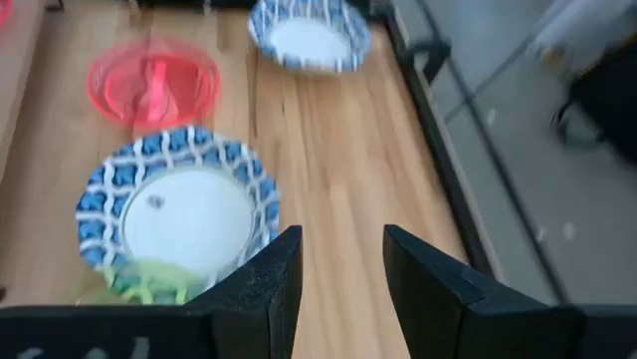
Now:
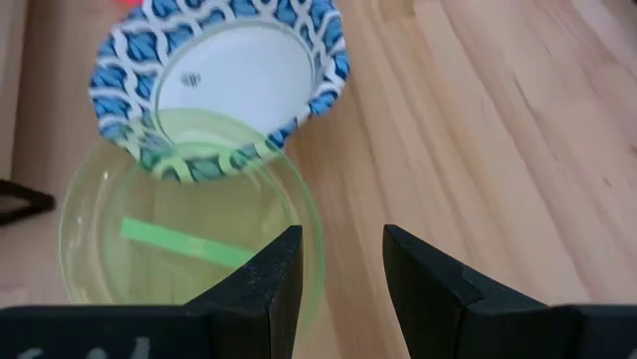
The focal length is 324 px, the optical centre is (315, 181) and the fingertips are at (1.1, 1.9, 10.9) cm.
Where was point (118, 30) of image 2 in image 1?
[110, 163]
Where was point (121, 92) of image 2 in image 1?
[101, 214]
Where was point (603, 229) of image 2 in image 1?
out of view
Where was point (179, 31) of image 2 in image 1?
[156, 165]
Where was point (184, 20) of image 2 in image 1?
[163, 158]
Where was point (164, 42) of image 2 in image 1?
[142, 171]
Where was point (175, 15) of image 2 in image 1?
[157, 155]
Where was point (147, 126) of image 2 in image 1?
[115, 242]
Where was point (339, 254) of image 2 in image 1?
out of view
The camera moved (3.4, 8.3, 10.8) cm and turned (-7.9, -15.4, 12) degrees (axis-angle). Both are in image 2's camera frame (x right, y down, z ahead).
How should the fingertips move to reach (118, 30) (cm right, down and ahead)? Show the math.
Match in image 1: (110, 163)
Lens distortion: small
With the camera's turn undone = (110, 163) rotated by (7.9, 15.4, -12) degrees = (211, 153)
Shift in y = 153 - 30 = 123 px
Pixels from centre = 153 - 181 = -28 px
Depth = (focal length · move down - pixels from centre · move ahead) / shift = (324 · 8.3 - (-28) · 10.8) / 123 = (2689.2 - (-302.4)) / 123 = 2991.6 / 123 = 24.3 cm
Right of the camera ≈ -15.0 cm
Down from the camera ≈ -11.5 cm
From the fingertips = (right, down, depth) - fingertips = (-15.0, -11.5, 24.3) - (1.1, 1.9, 10.9) = (-16.1, -13.4, 13.4) cm
Between the fingers? no
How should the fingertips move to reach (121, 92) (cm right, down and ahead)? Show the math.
Match in image 1: (101, 214)
Lens distortion: small
With the camera's turn undone = (101, 214) rotated by (7.9, 15.4, -12) degrees = (216, 198)
Shift in y = 198 - 92 = 106 px
Pixels from centre = 198 - 181 = 17 px
Depth = (focal length · move down - pixels from centre · move ahead) / shift = (324 · 8.3 - 17 · 10.8) / 106 = (2689.2 - 183.6) / 106 = 2505.6 / 106 = 23.6 cm
Right of the camera = (x - centre x) · depth / focal length = (121 - 315) · 23.6 / 324 = -14.1 cm
Down from the camera = (y - centre y) · depth / focal length = (92 - 181) · 23.6 / 324 = -6.5 cm
From the fingertips = (right, down, depth) - fingertips = (-14.1, -6.5, 23.6) - (1.1, 1.9, 10.9) = (-15.2, -8.4, 12.7) cm
Between the fingers? no
